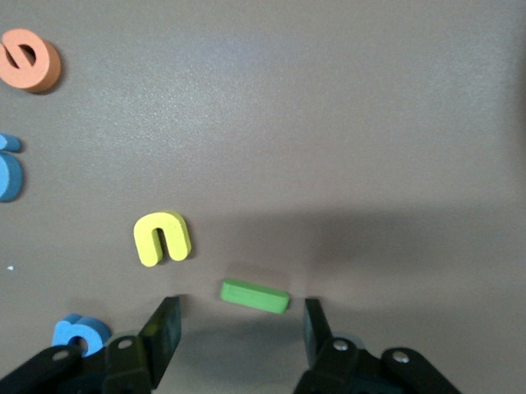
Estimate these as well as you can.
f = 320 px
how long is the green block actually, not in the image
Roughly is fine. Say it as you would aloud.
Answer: Thirty-two millimetres
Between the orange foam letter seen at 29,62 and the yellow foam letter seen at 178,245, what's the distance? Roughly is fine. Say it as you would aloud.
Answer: One hundred five millimetres
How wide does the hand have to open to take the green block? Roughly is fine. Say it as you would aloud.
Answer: Ten millimetres
